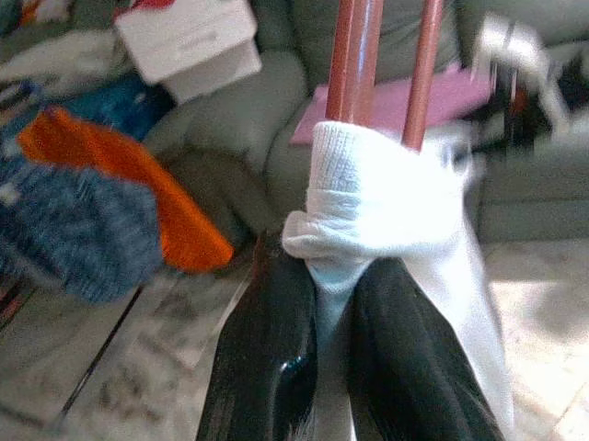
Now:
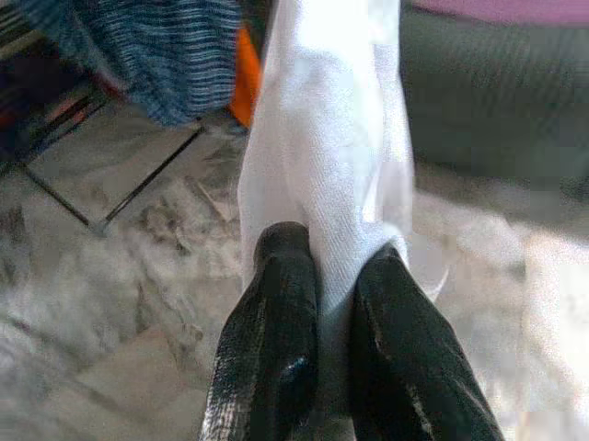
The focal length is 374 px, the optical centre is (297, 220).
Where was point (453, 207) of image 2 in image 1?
hidden
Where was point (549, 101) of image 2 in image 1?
hidden
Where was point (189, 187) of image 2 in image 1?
[145, 346]
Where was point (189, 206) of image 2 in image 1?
[149, 366]
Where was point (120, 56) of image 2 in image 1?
[51, 258]
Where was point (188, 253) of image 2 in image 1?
[160, 418]
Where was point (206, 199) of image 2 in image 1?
[166, 352]
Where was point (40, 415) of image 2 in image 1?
out of view
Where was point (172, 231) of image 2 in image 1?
[138, 399]
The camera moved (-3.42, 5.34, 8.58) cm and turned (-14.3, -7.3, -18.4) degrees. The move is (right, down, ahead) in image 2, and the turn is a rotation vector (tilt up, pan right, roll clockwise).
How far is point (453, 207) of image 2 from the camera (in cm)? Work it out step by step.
In image 1: hidden, so can't triangulate
Depth by eye ≈ 99.3 cm
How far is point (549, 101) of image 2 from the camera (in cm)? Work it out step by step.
In image 1: hidden, so can't triangulate
Depth by eye ≈ 74.0 cm
